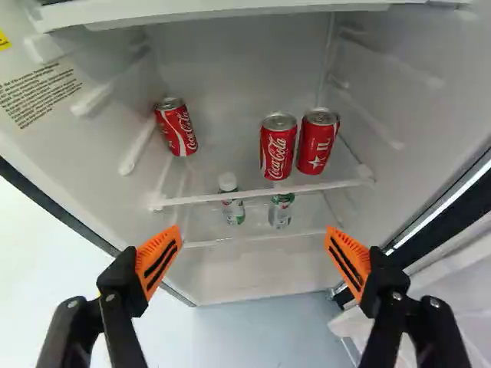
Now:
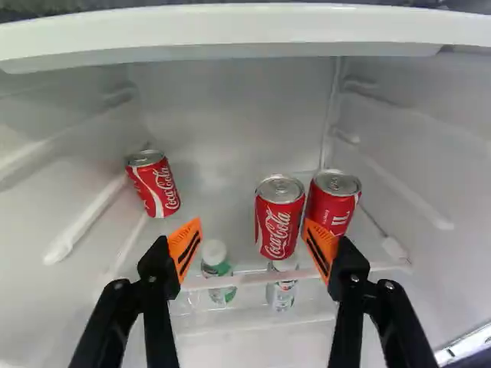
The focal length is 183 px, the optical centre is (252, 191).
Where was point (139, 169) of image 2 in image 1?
[166, 112]
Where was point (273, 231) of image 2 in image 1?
[274, 155]
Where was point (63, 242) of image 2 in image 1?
[128, 161]
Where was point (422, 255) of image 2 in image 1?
[383, 172]
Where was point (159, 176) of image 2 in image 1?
[182, 119]
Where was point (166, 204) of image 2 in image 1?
[188, 144]
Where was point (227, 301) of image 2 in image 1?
[239, 223]
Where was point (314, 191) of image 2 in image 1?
[305, 124]
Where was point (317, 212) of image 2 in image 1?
[307, 142]
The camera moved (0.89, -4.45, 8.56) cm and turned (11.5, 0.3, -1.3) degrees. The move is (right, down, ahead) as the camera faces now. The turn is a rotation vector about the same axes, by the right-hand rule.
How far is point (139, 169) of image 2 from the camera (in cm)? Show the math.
Match in image 1: (166, 112)
Lens distortion: small
Without the rotation = (166, 112) rotated by (-11.5, -0.3, 1.3) degrees = (172, 151)
Parallax in x = 172 - 139 = 33 px
Pixels from centre = 172 - 252 = -80 px
Depth = (focal length * move right - pixels from centre * move ahead) / parallax = (183 * 0.89 - (-80) * 8.56) / 33 = (162.87 - (-684.8)) / 33 = 847.67 / 33 = 25.7 cm
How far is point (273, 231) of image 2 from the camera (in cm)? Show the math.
Match in image 1: (274, 155)
Lens distortion: small
Without the rotation = (274, 155) rotated by (-11.5, -0.3, 1.3) degrees = (273, 193)
Parallax in y = 193 - 231 = -38 px
Pixels from centre = 193 - 191 = 2 px
Depth = (focal length * move down - pixels from centre * move ahead) / parallax = (183 * (-4.45) - 2 * 8.56) / (-38) = (-814.35 - 17.12) / (-38) = -831.47 / (-38) = 21.9 cm
